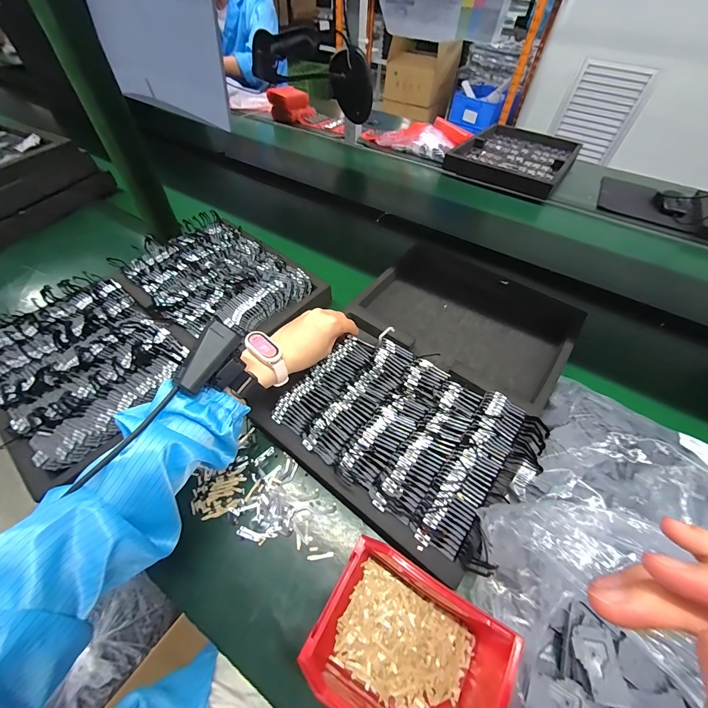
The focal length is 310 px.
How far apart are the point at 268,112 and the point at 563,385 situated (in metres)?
1.326

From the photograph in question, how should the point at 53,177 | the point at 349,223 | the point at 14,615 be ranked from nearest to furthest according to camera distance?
the point at 14,615
the point at 53,177
the point at 349,223

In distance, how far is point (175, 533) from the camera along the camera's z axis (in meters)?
0.282

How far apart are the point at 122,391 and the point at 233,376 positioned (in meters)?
0.202

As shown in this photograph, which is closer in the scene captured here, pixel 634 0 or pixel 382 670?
pixel 382 670

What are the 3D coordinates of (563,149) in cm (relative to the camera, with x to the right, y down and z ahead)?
(67.4, -65.9, 100.9)

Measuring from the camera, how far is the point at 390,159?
99.1 centimetres

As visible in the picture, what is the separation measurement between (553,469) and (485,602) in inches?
5.66

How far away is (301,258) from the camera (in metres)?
1.013

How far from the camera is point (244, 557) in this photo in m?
0.320

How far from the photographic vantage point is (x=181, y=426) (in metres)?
0.285

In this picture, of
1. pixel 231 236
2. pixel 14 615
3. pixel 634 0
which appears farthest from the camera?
pixel 634 0

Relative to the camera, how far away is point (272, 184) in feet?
4.316

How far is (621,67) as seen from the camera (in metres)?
1.847

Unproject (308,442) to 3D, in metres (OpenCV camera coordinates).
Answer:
(-0.050, 0.099, 0.350)

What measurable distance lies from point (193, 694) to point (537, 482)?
1.547 feet

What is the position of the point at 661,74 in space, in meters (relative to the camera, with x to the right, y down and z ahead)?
(1.718, -1.561, 1.750)

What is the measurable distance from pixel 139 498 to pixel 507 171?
1033 millimetres

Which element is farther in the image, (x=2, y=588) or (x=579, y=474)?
(x=579, y=474)

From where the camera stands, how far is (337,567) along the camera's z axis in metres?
0.318

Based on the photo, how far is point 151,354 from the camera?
423 mm

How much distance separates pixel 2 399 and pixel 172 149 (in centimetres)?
101.7

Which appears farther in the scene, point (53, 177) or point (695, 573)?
point (53, 177)
